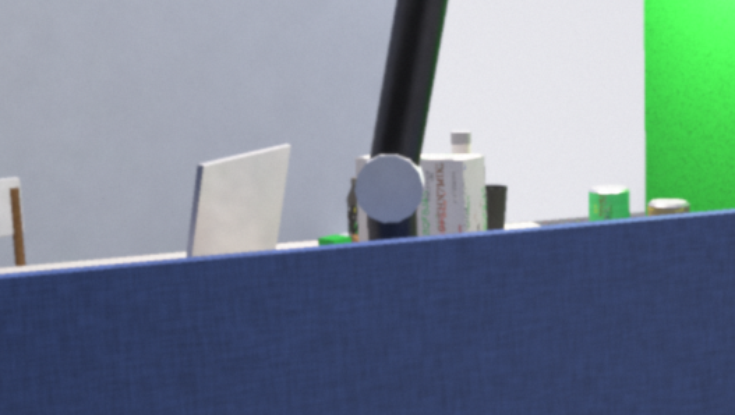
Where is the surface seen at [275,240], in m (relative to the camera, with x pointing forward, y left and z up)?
(1.333, 0.151, -0.053)

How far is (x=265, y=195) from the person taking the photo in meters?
1.24

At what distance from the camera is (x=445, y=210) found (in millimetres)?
1003

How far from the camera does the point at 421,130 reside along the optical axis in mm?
856

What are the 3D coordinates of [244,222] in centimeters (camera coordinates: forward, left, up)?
(117.3, 17.7, -2.1)

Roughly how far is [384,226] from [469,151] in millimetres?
302

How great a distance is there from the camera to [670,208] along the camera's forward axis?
3.290 feet

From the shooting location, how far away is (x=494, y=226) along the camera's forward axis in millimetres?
1442

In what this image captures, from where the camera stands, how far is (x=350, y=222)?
155.1 cm

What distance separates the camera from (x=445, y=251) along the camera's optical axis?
0.75 metres

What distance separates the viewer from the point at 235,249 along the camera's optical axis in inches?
45.55

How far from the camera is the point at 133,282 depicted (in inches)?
27.45

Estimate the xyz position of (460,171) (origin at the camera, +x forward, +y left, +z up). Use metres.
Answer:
(0.983, -0.116, 0.044)

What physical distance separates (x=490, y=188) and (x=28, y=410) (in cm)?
96.8
